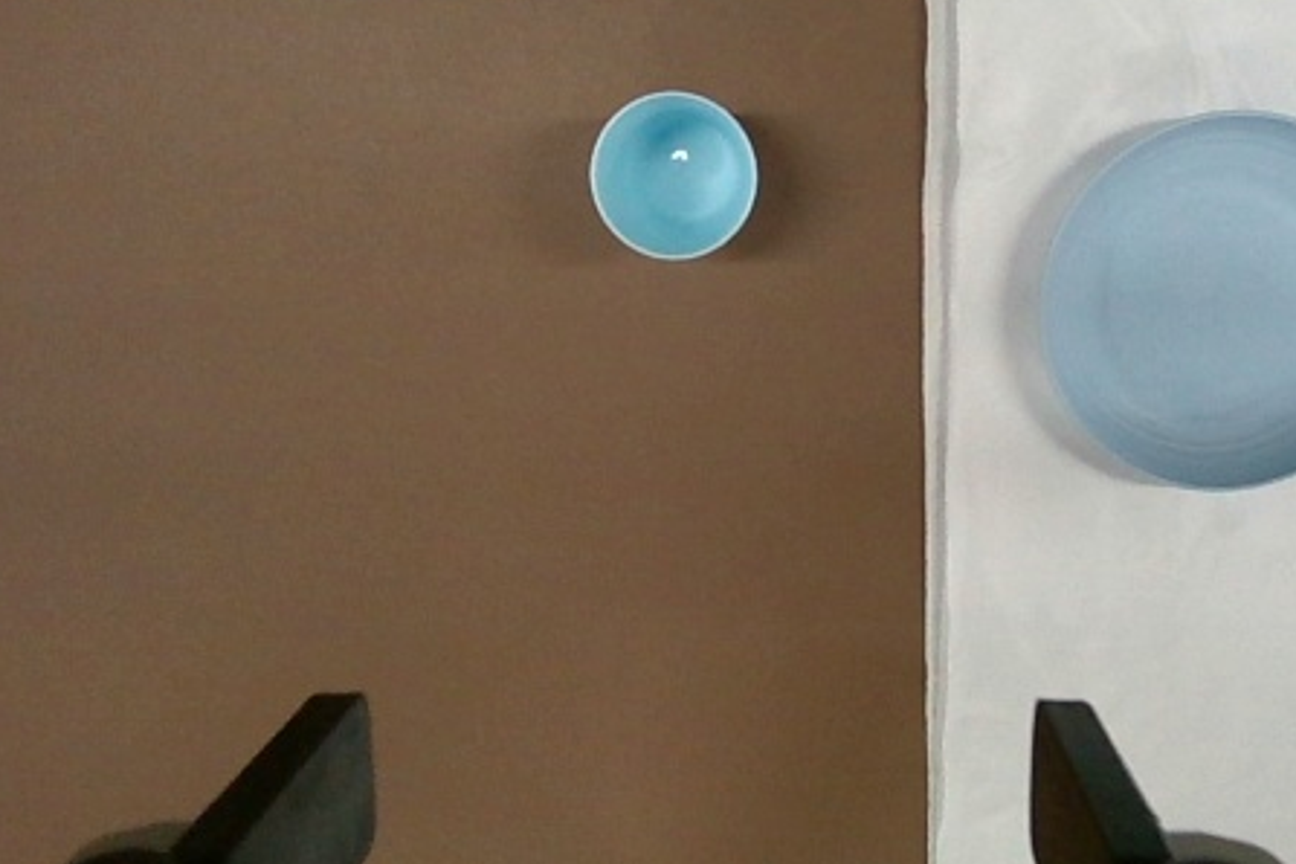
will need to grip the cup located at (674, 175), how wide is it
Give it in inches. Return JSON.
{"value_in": 3.2}
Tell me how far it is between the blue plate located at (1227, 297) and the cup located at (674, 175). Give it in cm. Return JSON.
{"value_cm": 29.9}
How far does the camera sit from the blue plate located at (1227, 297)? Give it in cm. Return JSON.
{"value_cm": 59.4}
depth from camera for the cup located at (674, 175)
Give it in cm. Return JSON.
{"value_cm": 57.9}
